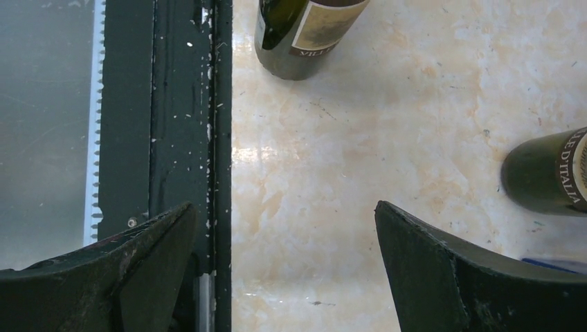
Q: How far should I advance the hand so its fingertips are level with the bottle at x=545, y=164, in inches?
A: around 3.1 in
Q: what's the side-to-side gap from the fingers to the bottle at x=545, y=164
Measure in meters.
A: 0.211 m right
